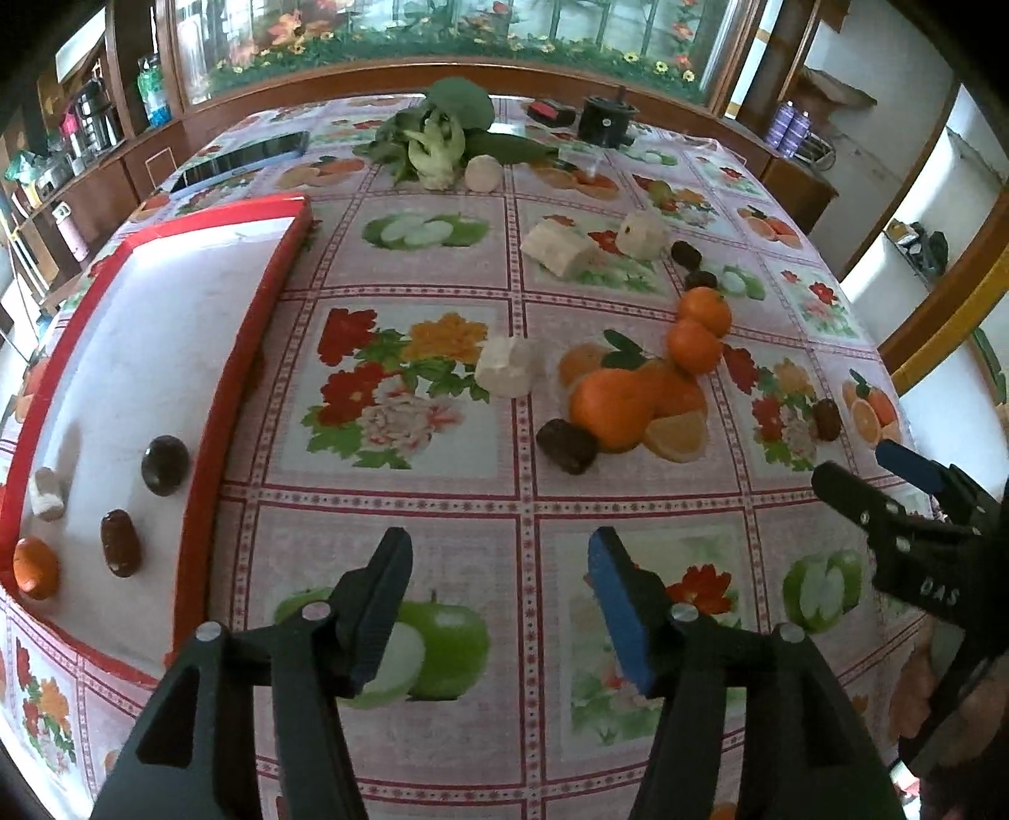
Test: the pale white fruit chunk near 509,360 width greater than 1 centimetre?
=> Yes.
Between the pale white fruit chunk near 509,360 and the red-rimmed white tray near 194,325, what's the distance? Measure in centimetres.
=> About 20 centimetres.
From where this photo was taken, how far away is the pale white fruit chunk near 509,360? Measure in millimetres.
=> About 163 millimetres.
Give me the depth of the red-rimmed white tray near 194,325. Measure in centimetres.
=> About 18 centimetres.
